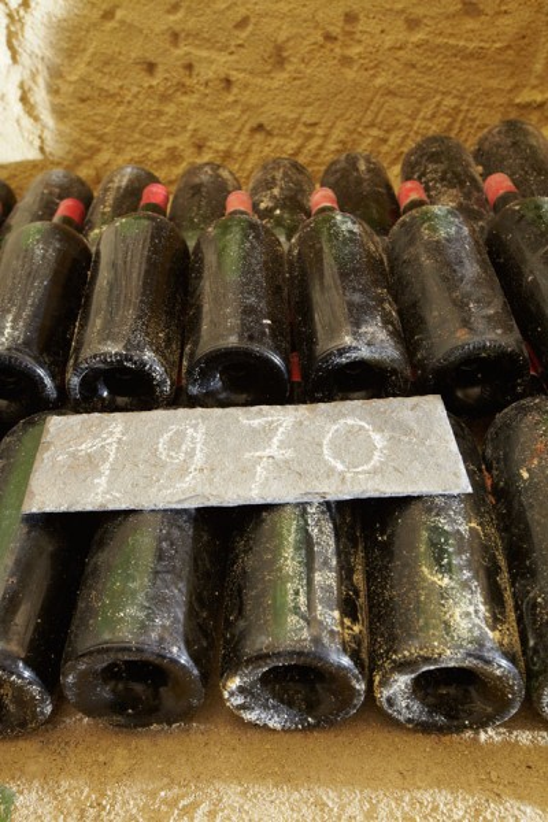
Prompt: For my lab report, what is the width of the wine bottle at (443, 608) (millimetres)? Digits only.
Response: 76

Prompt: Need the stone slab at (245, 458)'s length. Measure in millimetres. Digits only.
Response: 245

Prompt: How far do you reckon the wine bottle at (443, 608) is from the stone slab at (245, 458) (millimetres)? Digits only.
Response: 147

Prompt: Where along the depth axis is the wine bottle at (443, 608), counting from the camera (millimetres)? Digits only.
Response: 636

